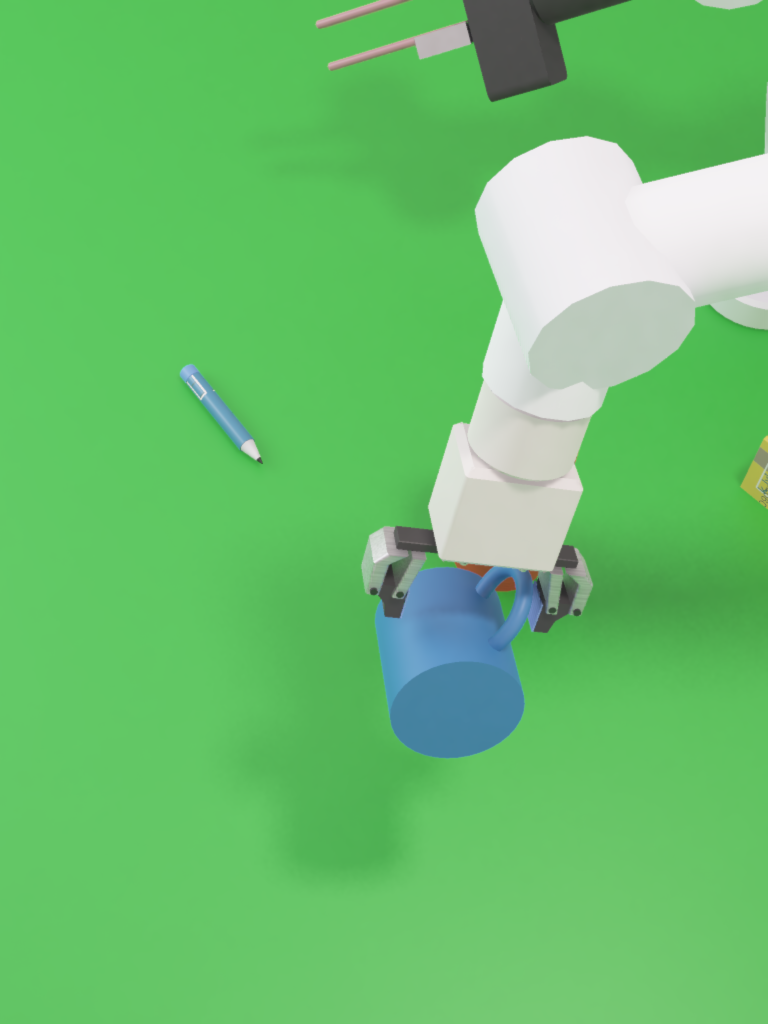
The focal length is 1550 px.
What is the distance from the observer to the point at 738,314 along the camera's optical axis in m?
1.35

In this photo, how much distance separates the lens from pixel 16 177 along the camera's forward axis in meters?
1.40

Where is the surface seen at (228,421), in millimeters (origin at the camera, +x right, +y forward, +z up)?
(-126, 1260, 73)

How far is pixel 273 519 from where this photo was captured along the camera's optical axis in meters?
1.23

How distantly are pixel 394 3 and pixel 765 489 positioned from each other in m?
0.48

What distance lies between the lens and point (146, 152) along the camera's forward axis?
56.05 inches

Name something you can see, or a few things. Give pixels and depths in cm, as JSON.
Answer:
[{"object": "mug", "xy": [454, 661], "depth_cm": 86.1}]

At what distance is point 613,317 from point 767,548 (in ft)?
1.87

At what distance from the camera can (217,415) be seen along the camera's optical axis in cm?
126.5

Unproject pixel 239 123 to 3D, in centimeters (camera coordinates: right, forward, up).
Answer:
(-13.5, 144.9, 36.3)

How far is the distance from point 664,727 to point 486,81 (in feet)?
1.65

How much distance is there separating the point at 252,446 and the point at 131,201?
0.29 meters

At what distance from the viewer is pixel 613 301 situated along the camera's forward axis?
0.71 metres

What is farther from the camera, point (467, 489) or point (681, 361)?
point (681, 361)

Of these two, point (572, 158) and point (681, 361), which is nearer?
point (572, 158)

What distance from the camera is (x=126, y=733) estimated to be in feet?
3.71

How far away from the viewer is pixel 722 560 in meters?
1.24

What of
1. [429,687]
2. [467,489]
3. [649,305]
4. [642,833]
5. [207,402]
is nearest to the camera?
[649,305]
